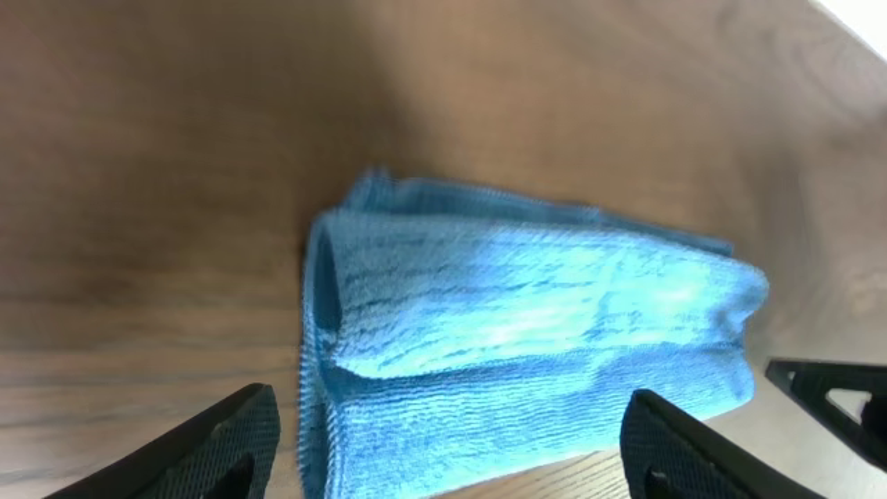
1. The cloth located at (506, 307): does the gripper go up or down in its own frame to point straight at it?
down
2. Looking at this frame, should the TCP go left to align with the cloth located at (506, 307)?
No
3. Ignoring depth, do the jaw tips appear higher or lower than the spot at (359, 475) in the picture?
Higher
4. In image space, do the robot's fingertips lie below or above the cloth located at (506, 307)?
Below
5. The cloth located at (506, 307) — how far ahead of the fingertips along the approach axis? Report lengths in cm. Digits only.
8.0
